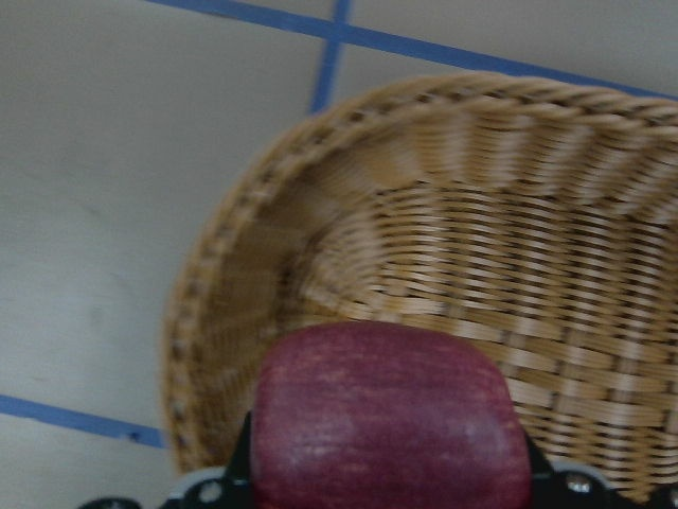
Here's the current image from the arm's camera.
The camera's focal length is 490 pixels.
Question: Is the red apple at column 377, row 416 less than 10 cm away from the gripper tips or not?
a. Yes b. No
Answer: a.

